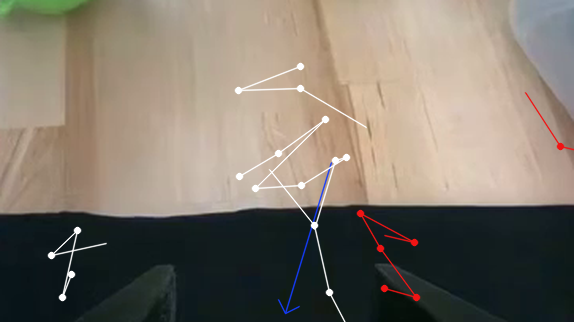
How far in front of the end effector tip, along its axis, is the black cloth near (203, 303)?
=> Roughly 8.2cm.
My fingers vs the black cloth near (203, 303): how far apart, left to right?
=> Roughly 2.3cm to the left for the black cloth near (203, 303).
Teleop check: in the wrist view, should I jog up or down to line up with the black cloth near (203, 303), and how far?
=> Go 5.6cm down.
